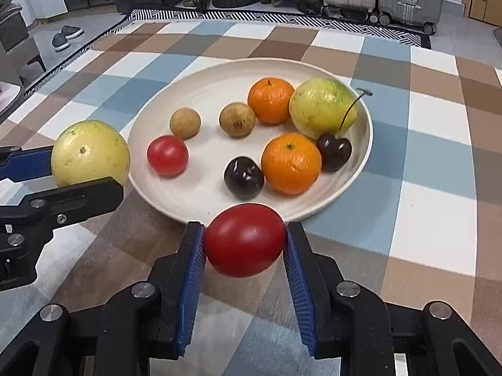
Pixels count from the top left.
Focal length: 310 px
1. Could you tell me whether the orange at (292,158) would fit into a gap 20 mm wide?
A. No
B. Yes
A.
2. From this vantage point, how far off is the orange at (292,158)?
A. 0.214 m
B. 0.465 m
A.
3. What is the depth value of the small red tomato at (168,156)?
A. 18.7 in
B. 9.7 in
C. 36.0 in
B.
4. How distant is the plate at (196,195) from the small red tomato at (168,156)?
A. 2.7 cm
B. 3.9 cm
B.
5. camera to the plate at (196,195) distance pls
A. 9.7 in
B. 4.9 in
A.
